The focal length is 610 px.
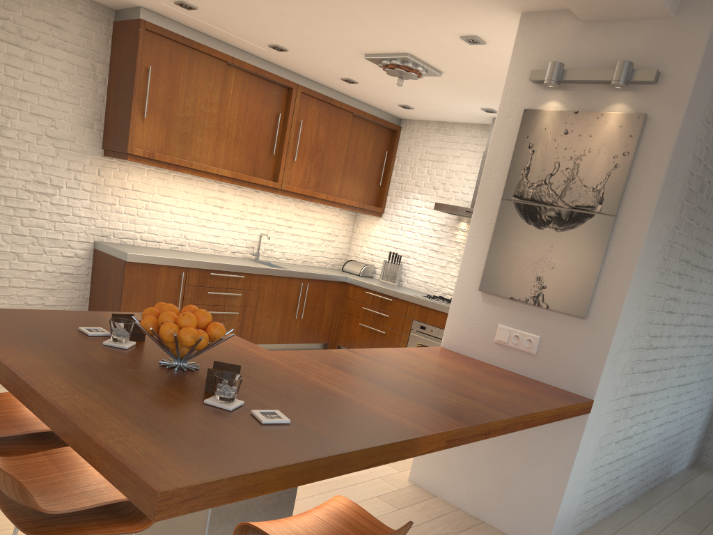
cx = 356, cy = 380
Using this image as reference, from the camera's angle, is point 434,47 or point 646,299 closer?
point 646,299

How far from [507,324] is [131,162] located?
392 centimetres

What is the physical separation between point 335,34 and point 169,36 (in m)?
1.51

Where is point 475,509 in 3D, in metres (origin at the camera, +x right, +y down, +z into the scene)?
(0.72, 0.78, 3.68)

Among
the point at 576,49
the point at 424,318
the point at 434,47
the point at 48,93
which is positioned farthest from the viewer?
the point at 424,318

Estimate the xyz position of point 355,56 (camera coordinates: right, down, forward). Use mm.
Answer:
(-8, -2618, 4908)

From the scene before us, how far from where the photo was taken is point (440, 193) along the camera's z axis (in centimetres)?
693

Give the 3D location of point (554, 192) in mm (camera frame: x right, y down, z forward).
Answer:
(1049, -996, 3215)

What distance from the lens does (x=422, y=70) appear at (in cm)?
470

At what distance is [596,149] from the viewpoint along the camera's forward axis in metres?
3.06

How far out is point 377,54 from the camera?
4.70 meters

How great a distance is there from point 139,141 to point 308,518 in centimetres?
435

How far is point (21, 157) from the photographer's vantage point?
16.0ft

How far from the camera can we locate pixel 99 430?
1556 millimetres

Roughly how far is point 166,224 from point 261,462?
4.99m

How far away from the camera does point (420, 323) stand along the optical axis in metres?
6.48

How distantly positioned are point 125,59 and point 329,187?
8.05 feet

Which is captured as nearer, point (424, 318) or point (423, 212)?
point (424, 318)

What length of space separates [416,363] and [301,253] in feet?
14.9

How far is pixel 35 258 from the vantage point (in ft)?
17.0

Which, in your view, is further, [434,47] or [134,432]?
[434,47]

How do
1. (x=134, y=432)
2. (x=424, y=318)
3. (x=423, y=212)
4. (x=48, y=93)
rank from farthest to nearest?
(x=423, y=212)
(x=424, y=318)
(x=48, y=93)
(x=134, y=432)

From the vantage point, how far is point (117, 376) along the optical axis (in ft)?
6.53
